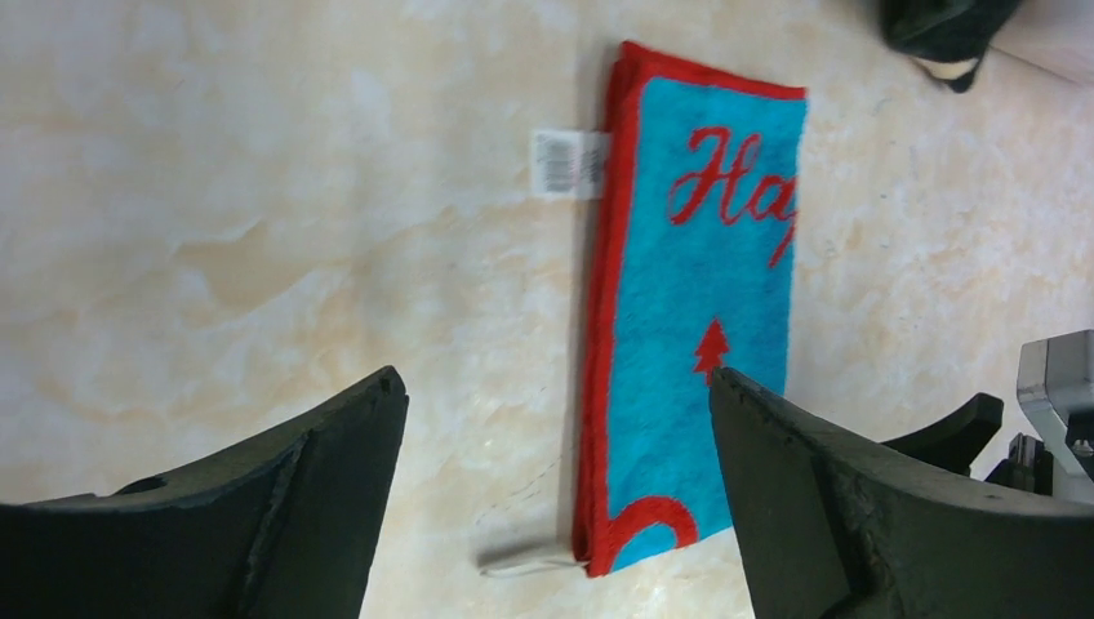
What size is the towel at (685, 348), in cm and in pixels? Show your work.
True span ≈ 24.6 cm
Edges: (670, 548), (707, 67)
Span in pixels = √((707 − 670)² + (548 − 67)²) = 482 px
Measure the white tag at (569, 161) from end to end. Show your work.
True span ≈ 2.9 cm
Edges: (568, 197), (570, 132)
Span in pixels = √((570 − 568)² + (197 − 132)²) = 65 px
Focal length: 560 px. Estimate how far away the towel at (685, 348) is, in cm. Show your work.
Depth = focal length × true span ÷ span in pixels = 560 × 24.6 ÷ 482 = 28.6 cm
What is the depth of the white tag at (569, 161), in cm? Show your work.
Depth = focal length × true span ÷ span in pixels = 560 × 2.9 ÷ 65 = 25.0 cm
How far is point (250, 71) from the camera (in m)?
0.19
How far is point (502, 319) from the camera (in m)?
0.25
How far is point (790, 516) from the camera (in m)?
0.10
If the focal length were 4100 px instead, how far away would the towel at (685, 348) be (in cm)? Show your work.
Depth = focal length × true span ÷ span in pixels = 4100 × 24.6 ÷ 482 = 209.3 cm
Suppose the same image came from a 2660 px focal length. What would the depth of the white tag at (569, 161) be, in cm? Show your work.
Depth = focal length × true span ÷ span in pixels = 2660 × 2.9 ÷ 65 = 118.7 cm
